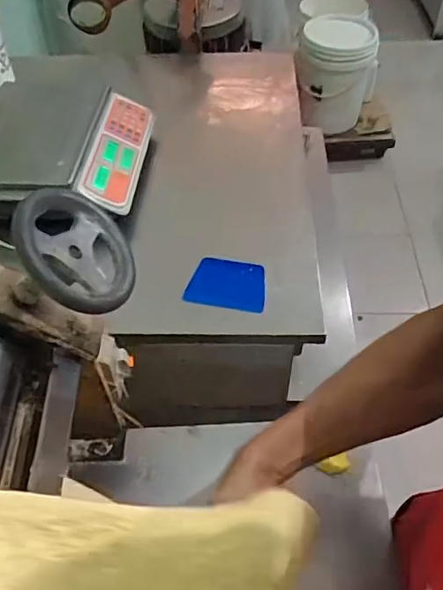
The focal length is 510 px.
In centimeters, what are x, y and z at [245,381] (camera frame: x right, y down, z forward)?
(4.4, 15.7, 93.0)

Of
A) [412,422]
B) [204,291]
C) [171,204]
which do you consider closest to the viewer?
[412,422]

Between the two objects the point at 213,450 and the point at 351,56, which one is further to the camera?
the point at 351,56

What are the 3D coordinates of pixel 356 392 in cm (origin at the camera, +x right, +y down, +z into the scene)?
(13.1, 9.5, 49.5)

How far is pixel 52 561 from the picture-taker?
387 millimetres

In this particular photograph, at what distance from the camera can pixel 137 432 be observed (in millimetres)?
764

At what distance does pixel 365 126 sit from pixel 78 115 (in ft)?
5.433

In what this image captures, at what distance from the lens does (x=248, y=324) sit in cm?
80.6

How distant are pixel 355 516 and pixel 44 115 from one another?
96.3 centimetres

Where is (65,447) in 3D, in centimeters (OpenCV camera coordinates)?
(-22.7, 22.2, 74.9)

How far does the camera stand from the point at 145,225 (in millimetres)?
2002

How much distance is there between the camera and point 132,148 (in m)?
0.999

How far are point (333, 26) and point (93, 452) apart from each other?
2.038 m

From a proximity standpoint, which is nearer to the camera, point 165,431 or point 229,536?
point 229,536

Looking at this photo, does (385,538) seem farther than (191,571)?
Yes

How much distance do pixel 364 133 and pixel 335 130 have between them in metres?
0.193

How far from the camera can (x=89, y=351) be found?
0.556m

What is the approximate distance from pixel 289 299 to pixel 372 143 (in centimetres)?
174.0

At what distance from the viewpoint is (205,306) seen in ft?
2.720

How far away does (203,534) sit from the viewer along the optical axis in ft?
1.289

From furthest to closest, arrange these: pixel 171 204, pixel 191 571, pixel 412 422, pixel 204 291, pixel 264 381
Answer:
pixel 171 204 → pixel 264 381 → pixel 204 291 → pixel 412 422 → pixel 191 571

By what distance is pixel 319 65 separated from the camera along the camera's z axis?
193.4 centimetres

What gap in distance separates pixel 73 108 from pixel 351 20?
1.667 m
